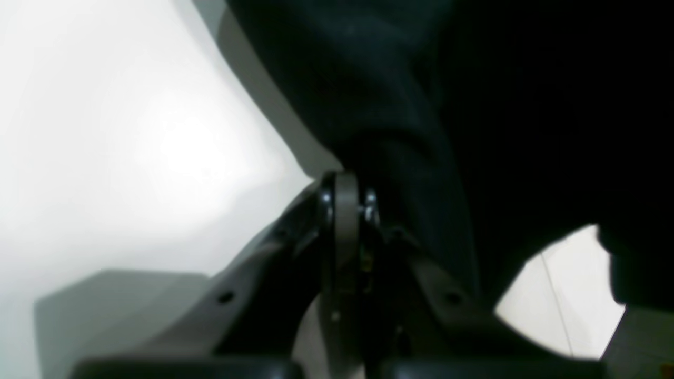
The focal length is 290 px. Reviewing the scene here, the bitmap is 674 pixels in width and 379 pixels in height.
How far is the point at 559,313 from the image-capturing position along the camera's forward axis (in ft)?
0.660

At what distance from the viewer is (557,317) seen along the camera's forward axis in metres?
0.200

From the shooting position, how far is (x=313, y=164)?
0.116m

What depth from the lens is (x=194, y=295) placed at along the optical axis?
3.88 inches

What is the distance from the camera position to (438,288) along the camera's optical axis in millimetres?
68

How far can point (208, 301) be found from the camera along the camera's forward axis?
0.061 meters

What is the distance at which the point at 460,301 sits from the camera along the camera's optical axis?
0.064 m

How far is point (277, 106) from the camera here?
11.3 cm

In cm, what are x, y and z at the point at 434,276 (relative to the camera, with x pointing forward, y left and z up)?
(7.1, -2.3, -2.1)

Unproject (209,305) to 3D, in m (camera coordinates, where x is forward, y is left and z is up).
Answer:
(0.060, 0.028, -0.024)

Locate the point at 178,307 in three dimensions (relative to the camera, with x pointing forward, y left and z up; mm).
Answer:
(96, 56, -39)

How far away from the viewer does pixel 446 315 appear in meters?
0.060
